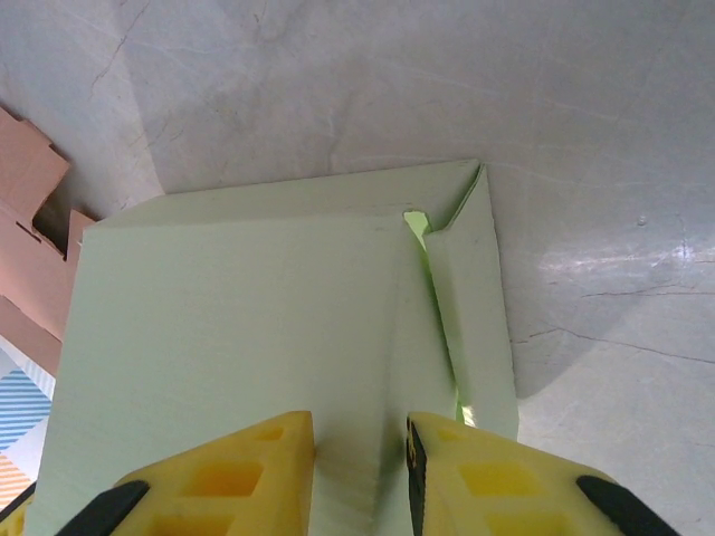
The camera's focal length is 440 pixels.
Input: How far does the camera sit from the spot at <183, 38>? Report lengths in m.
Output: 0.15
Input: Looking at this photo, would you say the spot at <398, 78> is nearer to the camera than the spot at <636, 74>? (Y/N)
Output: N
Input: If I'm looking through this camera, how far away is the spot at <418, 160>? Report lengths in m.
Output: 0.13
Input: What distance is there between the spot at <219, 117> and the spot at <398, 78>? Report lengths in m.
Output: 0.07
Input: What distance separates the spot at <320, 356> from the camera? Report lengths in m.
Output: 0.10
